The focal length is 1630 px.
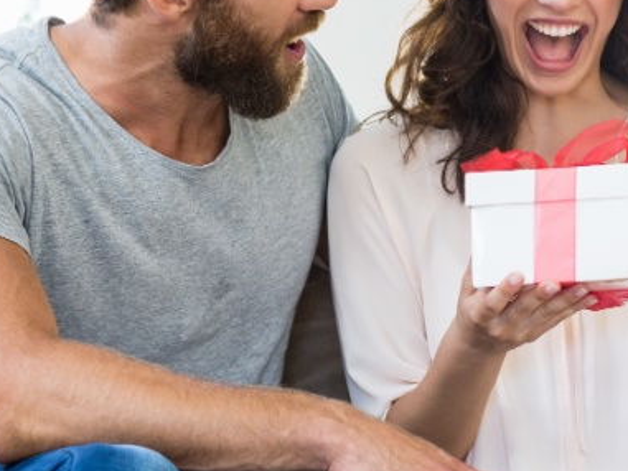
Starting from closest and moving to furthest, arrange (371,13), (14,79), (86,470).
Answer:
(86,470) → (14,79) → (371,13)

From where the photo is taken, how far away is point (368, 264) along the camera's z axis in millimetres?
1948

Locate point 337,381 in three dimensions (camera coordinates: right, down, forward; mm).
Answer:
(30, 189, 2117)

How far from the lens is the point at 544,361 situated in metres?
1.86

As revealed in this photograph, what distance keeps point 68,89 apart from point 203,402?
0.43 metres

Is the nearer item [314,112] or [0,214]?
[0,214]

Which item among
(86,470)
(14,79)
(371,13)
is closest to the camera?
(86,470)

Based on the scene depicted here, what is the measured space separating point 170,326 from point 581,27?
0.59 m

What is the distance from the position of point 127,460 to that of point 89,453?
0.04 meters

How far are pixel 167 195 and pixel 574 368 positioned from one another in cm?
50

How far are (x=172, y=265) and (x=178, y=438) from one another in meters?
0.30

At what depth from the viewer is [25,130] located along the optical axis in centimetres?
180

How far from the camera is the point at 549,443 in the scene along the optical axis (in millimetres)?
1835

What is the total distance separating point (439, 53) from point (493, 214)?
0.49 m

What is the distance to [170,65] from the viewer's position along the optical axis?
74.9 inches

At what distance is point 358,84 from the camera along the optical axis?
2649 mm

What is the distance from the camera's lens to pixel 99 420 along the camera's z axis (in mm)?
1622

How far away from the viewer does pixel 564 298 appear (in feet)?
5.22

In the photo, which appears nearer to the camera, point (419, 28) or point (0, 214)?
point (0, 214)

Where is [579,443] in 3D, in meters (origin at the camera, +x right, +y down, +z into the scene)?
(0.30, 0.24, 1.83)

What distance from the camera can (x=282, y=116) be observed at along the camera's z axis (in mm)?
2017

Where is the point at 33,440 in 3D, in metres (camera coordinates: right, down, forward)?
(-0.27, 0.20, 1.63)

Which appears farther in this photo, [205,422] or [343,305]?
[343,305]
